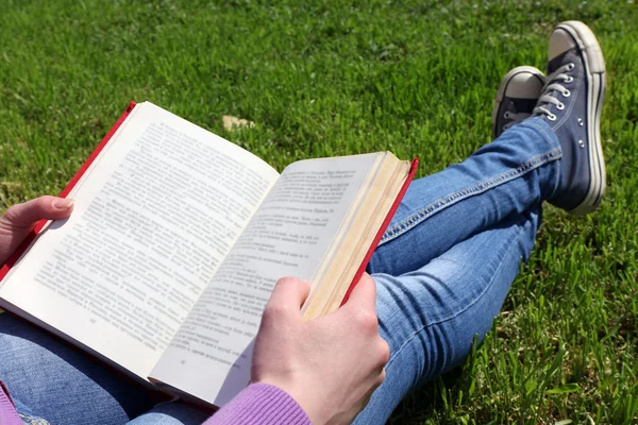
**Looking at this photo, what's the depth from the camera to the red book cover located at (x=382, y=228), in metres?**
0.708 metres.

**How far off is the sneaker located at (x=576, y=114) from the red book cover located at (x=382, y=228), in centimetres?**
41.2 centimetres.

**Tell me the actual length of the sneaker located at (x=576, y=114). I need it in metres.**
0.211 metres.

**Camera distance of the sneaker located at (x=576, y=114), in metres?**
1.027 metres.

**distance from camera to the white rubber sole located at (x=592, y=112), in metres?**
1.055 metres.

